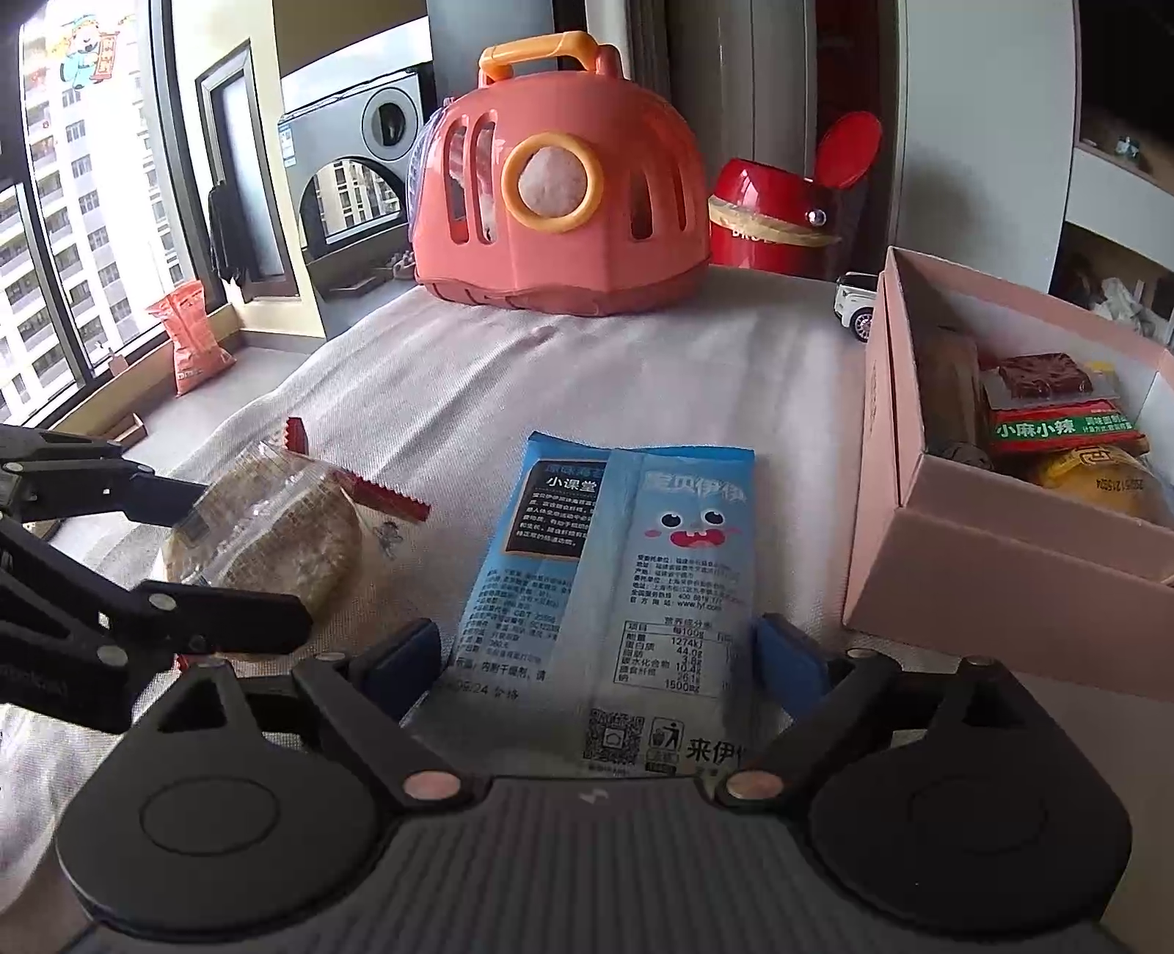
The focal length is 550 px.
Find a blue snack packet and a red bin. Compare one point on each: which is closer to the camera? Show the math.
Blue snack packet: pixel (622, 558), depth ≈ 16.7 cm
Red bin: pixel (786, 206), depth ≈ 79.4 cm
Compare the depths: 16.7 < 79.4
Answer: blue snack packet
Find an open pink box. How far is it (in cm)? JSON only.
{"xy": [989, 558], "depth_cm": 11.5}
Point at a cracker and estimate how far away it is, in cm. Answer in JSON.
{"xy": [270, 536], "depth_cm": 14.9}
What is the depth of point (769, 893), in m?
0.039
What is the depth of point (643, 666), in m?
0.140
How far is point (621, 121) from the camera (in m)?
0.253
